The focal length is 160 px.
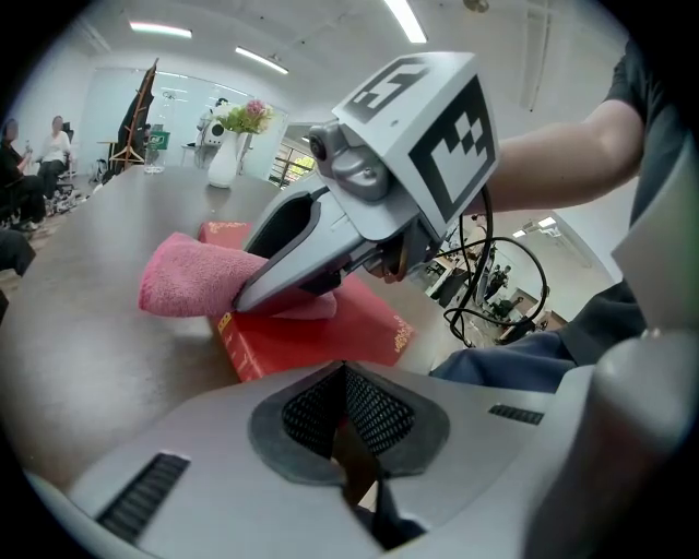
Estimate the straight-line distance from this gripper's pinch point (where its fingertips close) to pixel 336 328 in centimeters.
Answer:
4.3

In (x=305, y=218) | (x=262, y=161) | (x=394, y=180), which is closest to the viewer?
(x=394, y=180)

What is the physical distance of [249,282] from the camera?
0.11 meters

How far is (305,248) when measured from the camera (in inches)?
3.96

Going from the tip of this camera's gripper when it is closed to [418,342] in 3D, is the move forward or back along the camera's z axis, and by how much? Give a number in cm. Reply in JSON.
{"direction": "forward", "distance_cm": 15.0}

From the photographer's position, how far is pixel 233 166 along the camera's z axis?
455 millimetres

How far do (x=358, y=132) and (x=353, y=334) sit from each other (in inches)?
6.06

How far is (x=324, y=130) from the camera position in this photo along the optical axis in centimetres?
8.8

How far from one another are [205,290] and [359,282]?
189mm

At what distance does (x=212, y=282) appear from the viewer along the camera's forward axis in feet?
0.33

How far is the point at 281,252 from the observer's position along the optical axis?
106 mm

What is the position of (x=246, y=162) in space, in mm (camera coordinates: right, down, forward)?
(-2601, -3093, 3425)

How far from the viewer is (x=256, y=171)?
3.70 meters

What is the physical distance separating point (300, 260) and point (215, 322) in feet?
0.35

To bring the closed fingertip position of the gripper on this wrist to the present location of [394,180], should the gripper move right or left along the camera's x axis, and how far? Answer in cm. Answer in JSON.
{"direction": "right", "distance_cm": 2.1}

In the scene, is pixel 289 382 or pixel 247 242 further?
pixel 247 242

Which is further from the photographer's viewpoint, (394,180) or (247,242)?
(247,242)

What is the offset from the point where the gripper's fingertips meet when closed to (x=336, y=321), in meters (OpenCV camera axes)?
(-0.015, -0.012, 0.047)

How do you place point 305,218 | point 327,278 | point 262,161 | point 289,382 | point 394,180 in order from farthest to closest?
1. point 262,161
2. point 305,218
3. point 327,278
4. point 394,180
5. point 289,382

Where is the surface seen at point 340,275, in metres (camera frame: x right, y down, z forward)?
(-0.003, -0.002, 0.116)

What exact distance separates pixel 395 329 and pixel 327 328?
91 mm

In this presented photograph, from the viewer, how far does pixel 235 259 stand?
0.11m

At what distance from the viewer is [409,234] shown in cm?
9.3

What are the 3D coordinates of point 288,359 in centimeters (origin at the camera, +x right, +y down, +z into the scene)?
(-3.9, 5.7, 10.5)

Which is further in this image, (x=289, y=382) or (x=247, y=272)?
(x=247, y=272)

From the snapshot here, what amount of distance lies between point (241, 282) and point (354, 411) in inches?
4.41
